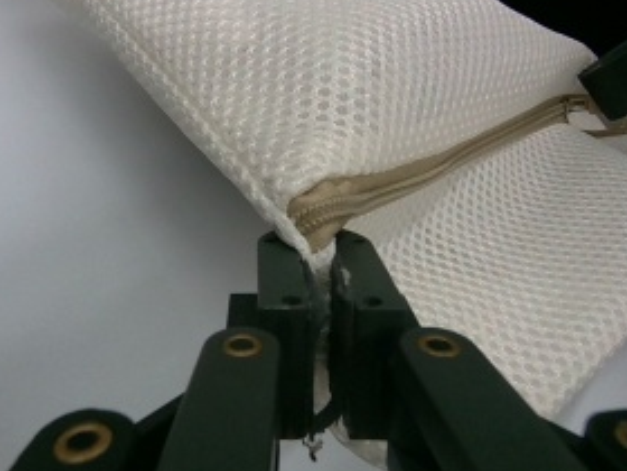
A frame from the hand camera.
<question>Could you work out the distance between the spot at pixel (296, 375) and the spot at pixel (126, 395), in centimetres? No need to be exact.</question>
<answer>9</answer>
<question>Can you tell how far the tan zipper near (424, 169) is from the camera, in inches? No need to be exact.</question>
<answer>6</answer>
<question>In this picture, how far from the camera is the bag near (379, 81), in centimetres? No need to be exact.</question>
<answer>15</answer>
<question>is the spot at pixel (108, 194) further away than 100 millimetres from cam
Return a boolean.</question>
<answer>true</answer>
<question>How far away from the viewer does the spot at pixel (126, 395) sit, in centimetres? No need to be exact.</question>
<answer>15</answer>
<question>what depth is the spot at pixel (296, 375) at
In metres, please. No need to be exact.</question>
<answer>0.08</answer>
